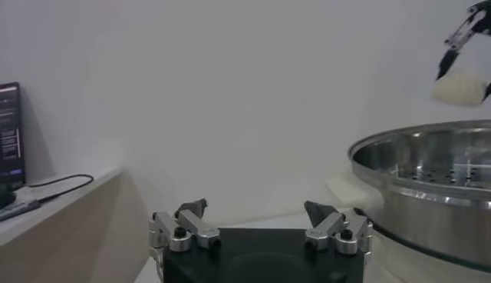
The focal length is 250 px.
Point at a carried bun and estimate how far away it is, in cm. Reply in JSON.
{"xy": [457, 87], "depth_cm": 37.5}
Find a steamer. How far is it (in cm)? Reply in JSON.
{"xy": [429, 184], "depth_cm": 22.9}
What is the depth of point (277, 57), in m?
0.603
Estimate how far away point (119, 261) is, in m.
0.721
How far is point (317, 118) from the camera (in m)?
0.617
